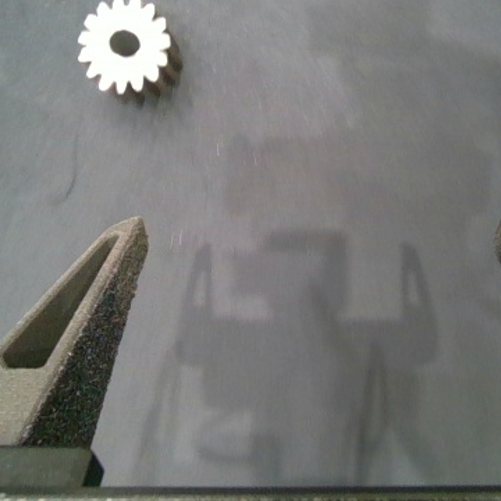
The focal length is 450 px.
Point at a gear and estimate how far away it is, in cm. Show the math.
Position in the image: (128, 54)
Endpoints: (82, 49), (177, 49)
Size in the image = 177 - 82 = 95 px
Physical size ≈ 4.2 cm
Distance from the camera = focal length * physical size / size in the image = 450 * 4.2 / 95 = 19.9 cm
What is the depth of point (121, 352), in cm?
23.4
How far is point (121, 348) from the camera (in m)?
0.233
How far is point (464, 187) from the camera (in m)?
0.228
